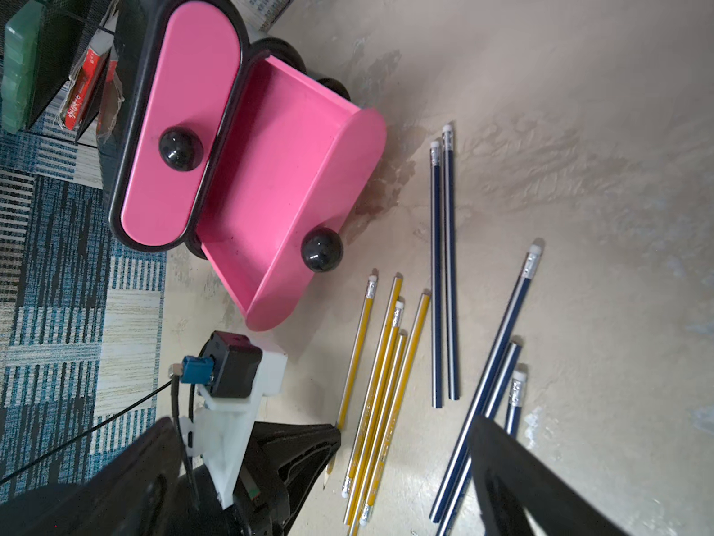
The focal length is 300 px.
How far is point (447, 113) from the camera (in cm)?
24.4
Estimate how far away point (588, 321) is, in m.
0.171
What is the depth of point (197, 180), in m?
0.264
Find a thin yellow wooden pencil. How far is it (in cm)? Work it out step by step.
Position in the image: (398, 279)
Endpoints: (345, 497), (400, 274)
Size in the image = sqrt((400 - 345)**2 + (497 - 274)**2) = 230 px
True size ~ 19.5 cm
Distance = focal length * true size / size in the image = 300 * 19.5 / 230 = 25.4 cm
